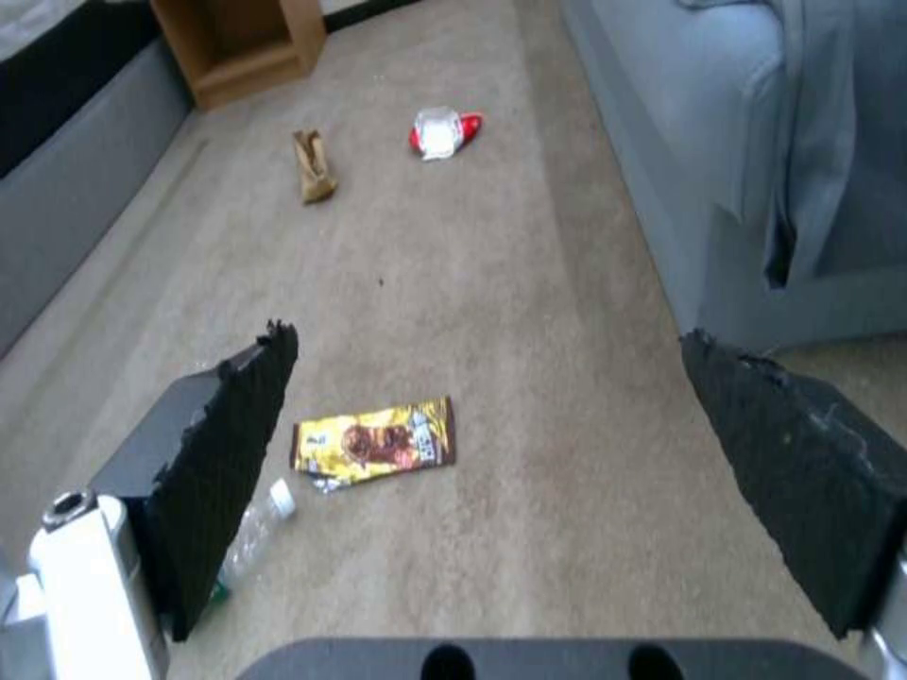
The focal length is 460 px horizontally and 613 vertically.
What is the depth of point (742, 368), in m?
0.102
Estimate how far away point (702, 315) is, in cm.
49.1
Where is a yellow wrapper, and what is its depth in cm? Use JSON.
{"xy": [372, 443], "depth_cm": 57.9}
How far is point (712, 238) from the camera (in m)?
0.431
